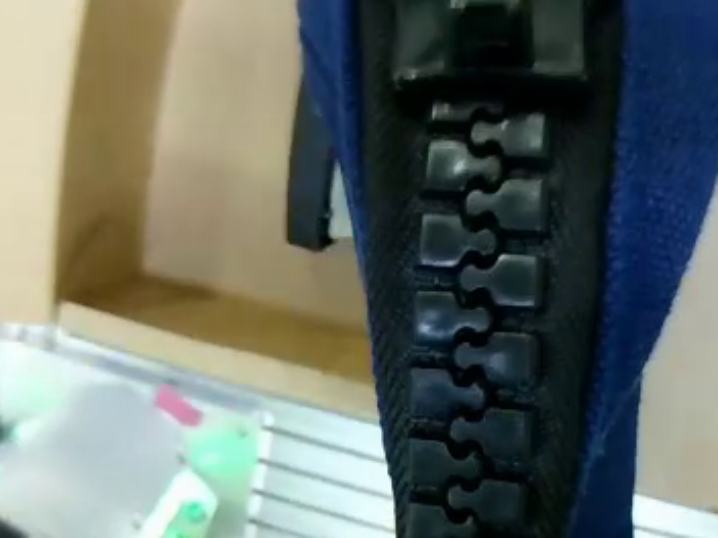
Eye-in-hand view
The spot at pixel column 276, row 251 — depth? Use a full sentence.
From the viewpoint of this photo, the spot at pixel column 276, row 251 is 0.375 metres away.
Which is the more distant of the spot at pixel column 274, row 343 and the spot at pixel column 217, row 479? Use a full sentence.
When the spot at pixel column 274, row 343 and the spot at pixel column 217, row 479 are compared by camera distance, the farther is the spot at pixel column 217, row 479.
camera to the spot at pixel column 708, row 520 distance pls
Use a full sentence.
Seen from the camera, the spot at pixel column 708, row 520 lies at a depth of 0.510 metres.
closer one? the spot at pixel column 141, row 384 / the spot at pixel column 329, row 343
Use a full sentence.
In the comparison between the spot at pixel column 141, row 384 and the spot at pixel column 329, row 343, the closer to the camera is the spot at pixel column 329, row 343.
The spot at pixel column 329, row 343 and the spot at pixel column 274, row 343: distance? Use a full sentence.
As the crow flies, the spot at pixel column 329, row 343 to the spot at pixel column 274, row 343 is 0.030 metres.
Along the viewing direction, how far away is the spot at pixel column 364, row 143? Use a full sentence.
The distance between the lens and the spot at pixel column 364, row 143 is 0.079 metres.
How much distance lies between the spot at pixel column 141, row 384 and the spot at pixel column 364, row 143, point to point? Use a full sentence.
The spot at pixel column 364, row 143 lies at a distance from the spot at pixel column 141, row 384 of about 0.531 metres.
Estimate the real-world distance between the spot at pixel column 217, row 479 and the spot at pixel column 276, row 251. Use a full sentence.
The segment joining the spot at pixel column 217, row 479 and the spot at pixel column 276, row 251 has a length of 0.273 metres.
